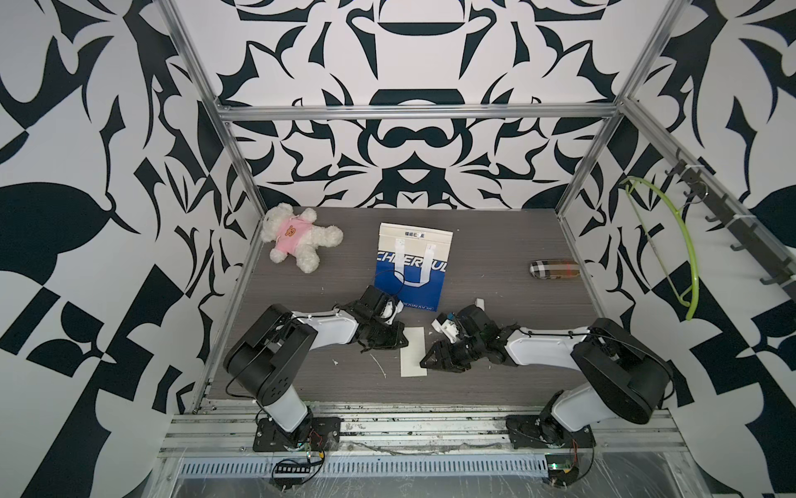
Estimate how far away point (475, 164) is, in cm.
111.2
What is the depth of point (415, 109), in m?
0.950
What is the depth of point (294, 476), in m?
0.716
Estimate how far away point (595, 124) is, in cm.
100.1
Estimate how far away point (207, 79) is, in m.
0.872
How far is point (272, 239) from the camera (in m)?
1.097
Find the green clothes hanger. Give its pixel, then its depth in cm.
(682, 298), 71.2 cm
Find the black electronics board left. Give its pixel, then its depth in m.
(284, 468), 0.736 m
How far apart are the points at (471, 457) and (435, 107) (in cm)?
93.5
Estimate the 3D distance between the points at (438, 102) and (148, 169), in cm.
76.6
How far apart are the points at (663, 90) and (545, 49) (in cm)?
31.4
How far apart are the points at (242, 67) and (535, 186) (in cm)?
103.2
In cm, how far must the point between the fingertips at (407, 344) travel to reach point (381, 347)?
9.9
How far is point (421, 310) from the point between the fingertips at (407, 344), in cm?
10.6
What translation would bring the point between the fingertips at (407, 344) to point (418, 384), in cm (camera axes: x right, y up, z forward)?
2.8, -8.6, -5.9
